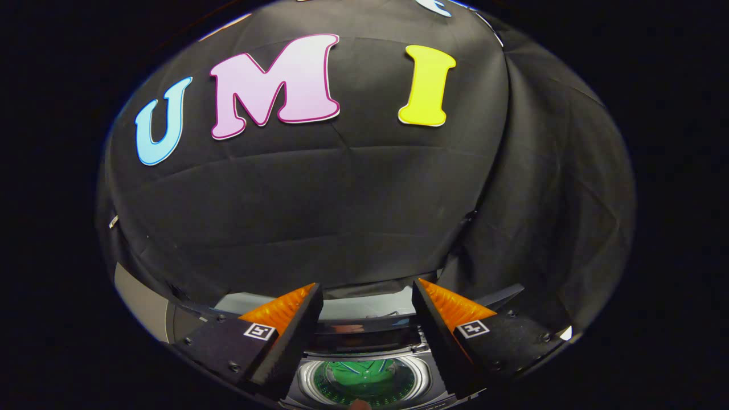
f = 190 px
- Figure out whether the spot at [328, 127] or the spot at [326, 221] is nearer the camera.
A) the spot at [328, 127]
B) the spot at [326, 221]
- A
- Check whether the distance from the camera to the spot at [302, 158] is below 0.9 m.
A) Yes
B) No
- A
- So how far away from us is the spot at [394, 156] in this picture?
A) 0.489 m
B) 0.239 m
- A
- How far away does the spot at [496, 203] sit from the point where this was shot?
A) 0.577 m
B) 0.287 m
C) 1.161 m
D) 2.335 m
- A
